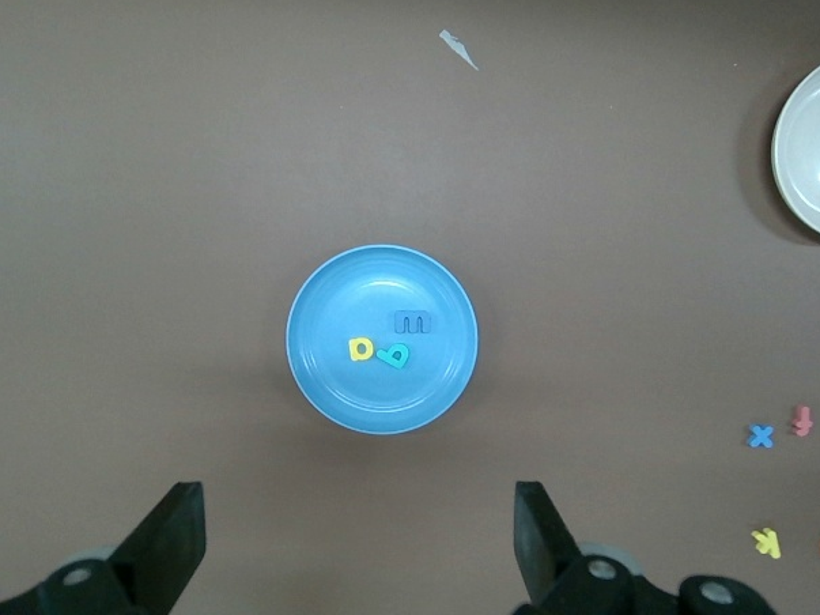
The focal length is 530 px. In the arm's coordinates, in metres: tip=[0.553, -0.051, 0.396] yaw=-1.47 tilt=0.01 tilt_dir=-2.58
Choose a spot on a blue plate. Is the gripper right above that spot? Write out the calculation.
Blue plate: at (382, 325)
Going straight down, the gripper lands at: (383, 316)
Gap right in the picture ≈ -0.001 m
Gap up in the picture ≈ -0.011 m
Picture right, in the arm's axes = (cos(yaw), sin(yaw)) = (cos(-1.47), sin(-1.47)) = (0.101, -0.995)
Picture up, in the arm's axes = (-sin(yaw), cos(yaw)) = (0.995, 0.101)
Move = gap right × picture right + gap up × picture up = -0.001 × (0.101, -0.995) + (-0.011) × (0.995, 0.101) = (-0.011, 0.000) m
Target = tip + move = (0.553, -0.051) + (-0.011, 0.000) = (0.542, -0.051) m
Length of the move = √((-0.011)² + 0.000²) = 0.011 m
Lined up (within 0.02 m)? 0.011 < 0.02, so yes
